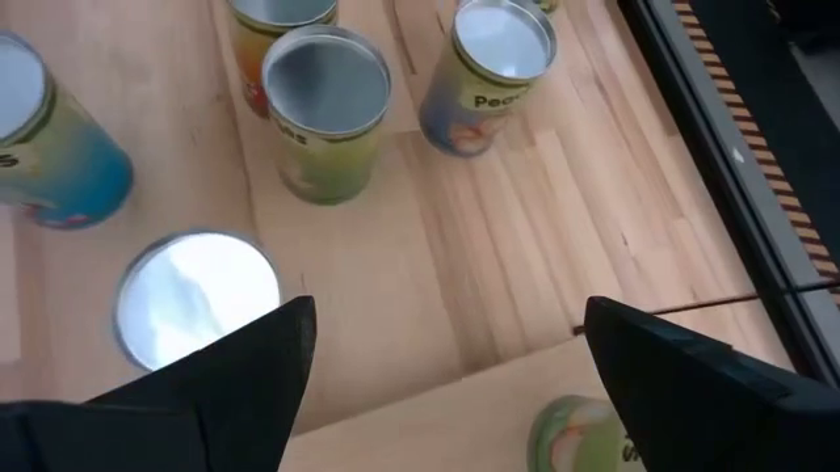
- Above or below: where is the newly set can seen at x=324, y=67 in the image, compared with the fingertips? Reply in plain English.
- In the image, the newly set can seen at x=324, y=67 is above the fingertips.
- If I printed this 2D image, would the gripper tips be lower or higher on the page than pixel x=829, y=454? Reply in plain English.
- The gripper tips are higher in the 2D image.
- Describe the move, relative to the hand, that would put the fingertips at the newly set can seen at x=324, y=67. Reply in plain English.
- Should be 0.061 m left, 0.062 m up and 0.151 m forward.
